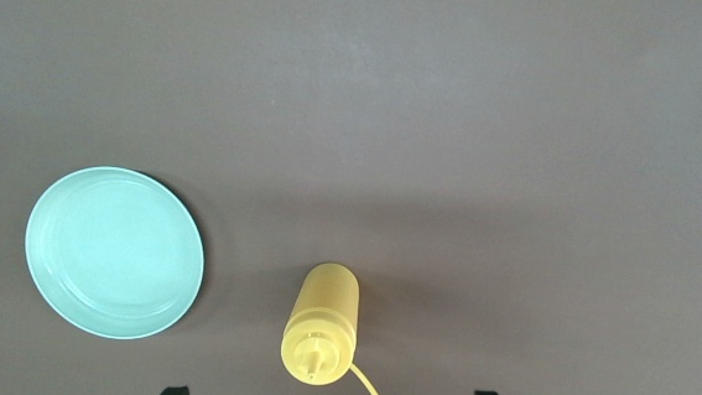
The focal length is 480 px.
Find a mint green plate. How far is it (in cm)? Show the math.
Location: (113, 245)
Edge pixels: (49, 187), (179, 317)
Span in the image = sqrt((179 - 49)**2 + (317 - 187)**2) = 184 px
Physical span ~ 19.8 cm
Depth = focal length * physical span / span in the image = 480 * 19.8 / 184 = 51.7 cm
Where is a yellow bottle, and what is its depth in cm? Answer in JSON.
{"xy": [320, 338], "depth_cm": 39.5}
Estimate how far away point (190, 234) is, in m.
0.538
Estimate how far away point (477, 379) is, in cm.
58.7
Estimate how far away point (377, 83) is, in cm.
51.5
